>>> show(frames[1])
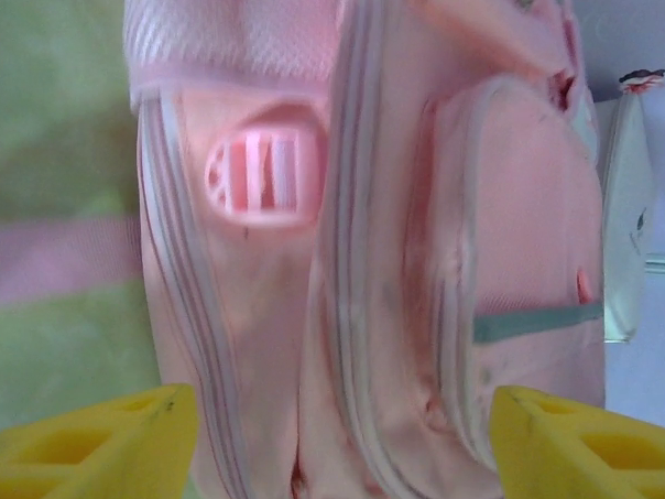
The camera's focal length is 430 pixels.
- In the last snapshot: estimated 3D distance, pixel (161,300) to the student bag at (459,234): 9.9 centimetres
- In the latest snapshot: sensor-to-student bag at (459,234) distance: 13.4 centimetres
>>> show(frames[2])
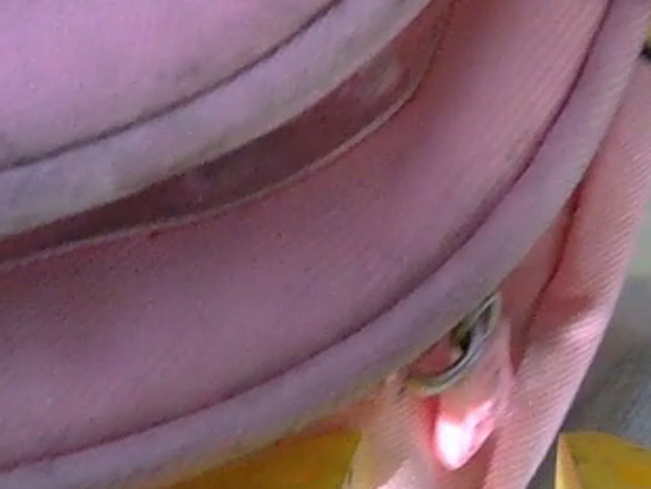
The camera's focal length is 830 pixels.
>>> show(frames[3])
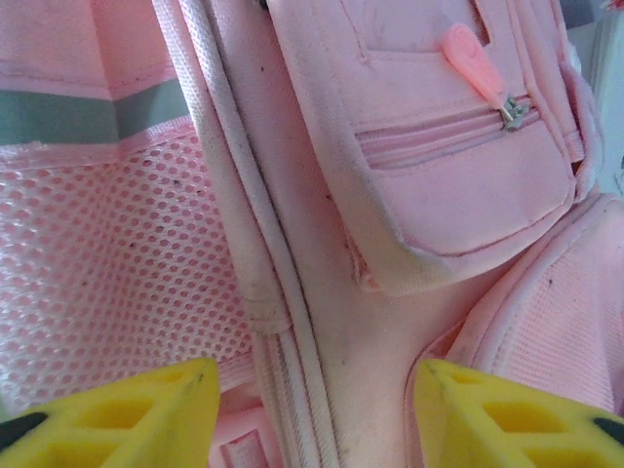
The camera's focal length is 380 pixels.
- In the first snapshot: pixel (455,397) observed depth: 14.3 centimetres
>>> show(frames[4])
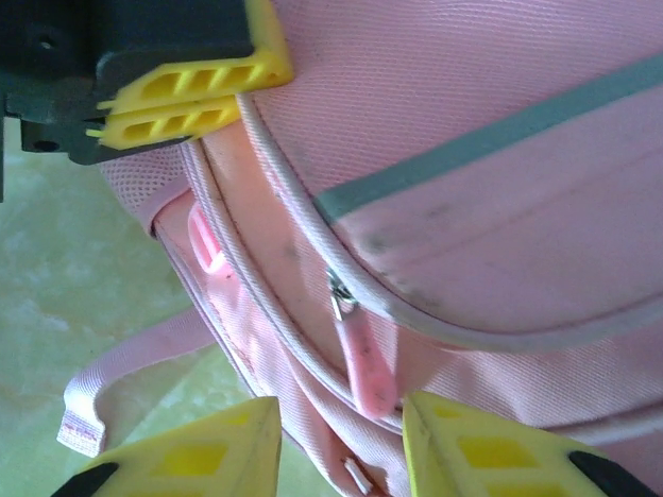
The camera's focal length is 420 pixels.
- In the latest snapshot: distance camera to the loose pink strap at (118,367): 20.5 centimetres
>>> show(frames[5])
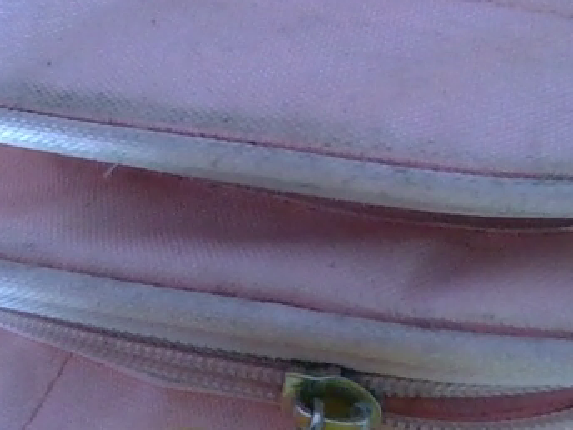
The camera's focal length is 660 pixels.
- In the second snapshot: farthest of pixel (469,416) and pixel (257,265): pixel (469,416)
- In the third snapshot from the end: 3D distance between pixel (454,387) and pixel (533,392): 1.4 centimetres
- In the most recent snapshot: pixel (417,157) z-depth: 7.9 centimetres
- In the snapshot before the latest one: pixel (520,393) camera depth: 11.5 centimetres
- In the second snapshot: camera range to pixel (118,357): 7.2 centimetres
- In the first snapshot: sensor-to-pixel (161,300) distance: 14.4 centimetres
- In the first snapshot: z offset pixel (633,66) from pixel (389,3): 33.6 centimetres
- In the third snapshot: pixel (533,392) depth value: 7.1 centimetres
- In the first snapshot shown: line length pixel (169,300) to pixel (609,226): 42.7 centimetres
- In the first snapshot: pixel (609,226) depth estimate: 41.7 centimetres
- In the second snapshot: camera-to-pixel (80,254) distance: 7.5 centimetres
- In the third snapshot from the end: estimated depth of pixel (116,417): 7.1 centimetres
